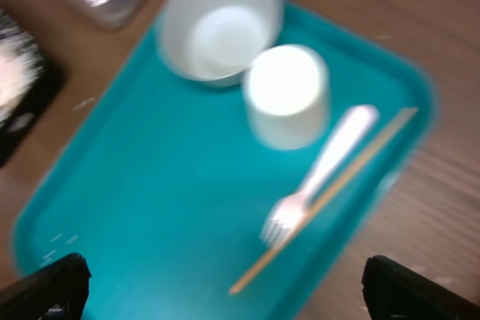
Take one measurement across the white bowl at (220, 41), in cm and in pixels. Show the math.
Actual size ≈ 11.5 cm
Edges: (158, 43), (272, 43)
Size in pixels = 272 − 158 = 114 px
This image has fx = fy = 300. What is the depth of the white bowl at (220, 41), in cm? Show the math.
Depth = focal length × actual size / size in pixels = 300 × 11.5 / 114 = 30.3 cm
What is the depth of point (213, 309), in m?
0.286
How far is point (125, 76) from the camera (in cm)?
34.5
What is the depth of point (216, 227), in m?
0.299
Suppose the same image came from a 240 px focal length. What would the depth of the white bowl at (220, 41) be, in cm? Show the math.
Depth = focal length × actual size / size in pixels = 240 × 11.5 / 114 = 24.2 cm
